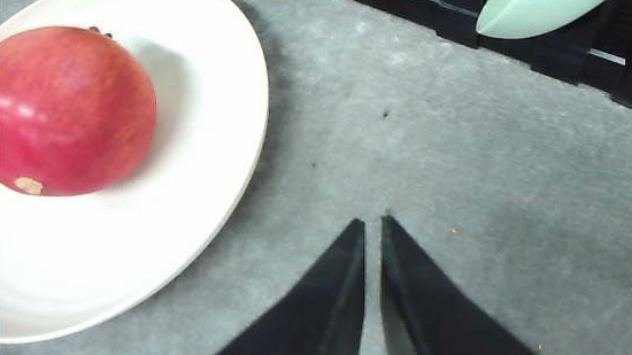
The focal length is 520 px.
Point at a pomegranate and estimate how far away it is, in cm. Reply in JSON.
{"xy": [77, 103], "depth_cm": 21.7}
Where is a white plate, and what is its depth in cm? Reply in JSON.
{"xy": [84, 256], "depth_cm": 25.1}
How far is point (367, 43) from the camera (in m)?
0.278
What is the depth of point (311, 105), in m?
0.268
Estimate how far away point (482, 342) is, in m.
0.074
